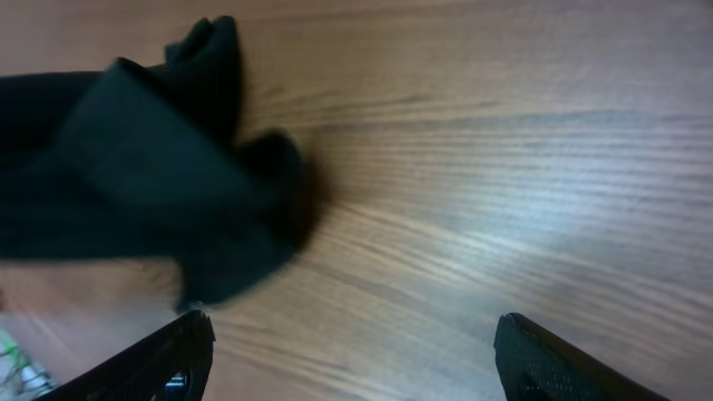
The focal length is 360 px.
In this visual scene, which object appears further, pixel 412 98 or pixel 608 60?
pixel 412 98

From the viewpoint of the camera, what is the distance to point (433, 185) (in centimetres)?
34.4

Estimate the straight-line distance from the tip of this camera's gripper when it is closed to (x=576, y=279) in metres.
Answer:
0.259

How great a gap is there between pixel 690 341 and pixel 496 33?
0.925ft

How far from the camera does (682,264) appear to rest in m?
0.253

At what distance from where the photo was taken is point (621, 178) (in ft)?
0.901

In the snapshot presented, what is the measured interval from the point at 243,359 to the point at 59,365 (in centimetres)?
44.6

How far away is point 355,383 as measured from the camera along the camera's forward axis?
36.3cm

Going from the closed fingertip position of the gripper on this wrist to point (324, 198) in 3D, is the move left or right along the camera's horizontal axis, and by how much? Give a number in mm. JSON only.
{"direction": "left", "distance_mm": 31}

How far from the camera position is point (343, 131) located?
1.306ft

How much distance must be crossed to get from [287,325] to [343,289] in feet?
0.281

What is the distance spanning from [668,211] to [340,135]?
11.50 inches

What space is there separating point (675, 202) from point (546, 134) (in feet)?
0.330

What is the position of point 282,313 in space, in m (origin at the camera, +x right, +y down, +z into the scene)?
(-0.081, 0.132, 0.414)

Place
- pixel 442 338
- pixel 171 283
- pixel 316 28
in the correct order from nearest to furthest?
pixel 442 338 → pixel 316 28 → pixel 171 283

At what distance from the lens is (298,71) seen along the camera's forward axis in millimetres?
437

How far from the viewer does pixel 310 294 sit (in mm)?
399

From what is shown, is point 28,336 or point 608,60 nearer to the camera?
point 608,60

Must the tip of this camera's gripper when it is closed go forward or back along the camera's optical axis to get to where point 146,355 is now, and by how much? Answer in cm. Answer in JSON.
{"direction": "back", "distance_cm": 2.6}

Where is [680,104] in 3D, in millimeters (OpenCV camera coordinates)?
(239, -69, 262)

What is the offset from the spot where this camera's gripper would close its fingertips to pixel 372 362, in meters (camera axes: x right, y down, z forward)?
(0.019, 0.127, 0.262)

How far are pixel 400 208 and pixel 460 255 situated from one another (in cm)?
7.3

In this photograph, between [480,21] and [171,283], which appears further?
[171,283]

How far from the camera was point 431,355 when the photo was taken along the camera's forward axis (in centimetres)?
33.0

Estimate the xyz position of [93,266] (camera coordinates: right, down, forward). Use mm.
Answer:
(-445, 116, 612)

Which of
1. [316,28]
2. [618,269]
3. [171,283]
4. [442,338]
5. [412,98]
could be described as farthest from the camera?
[171,283]

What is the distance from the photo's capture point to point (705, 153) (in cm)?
25.3
